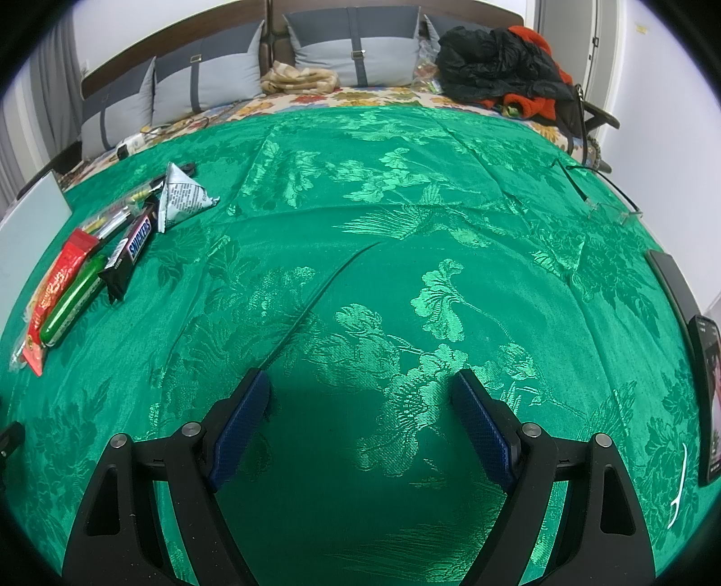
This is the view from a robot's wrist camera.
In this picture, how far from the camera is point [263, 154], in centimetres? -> approximately 27.0 cm
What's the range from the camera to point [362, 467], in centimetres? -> approximately 9.6 cm
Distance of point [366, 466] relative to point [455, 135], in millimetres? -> approximately 381 mm
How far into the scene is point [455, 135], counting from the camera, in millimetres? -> approximately 312 mm
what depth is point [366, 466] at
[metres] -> approximately 0.096 m
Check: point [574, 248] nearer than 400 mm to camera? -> yes
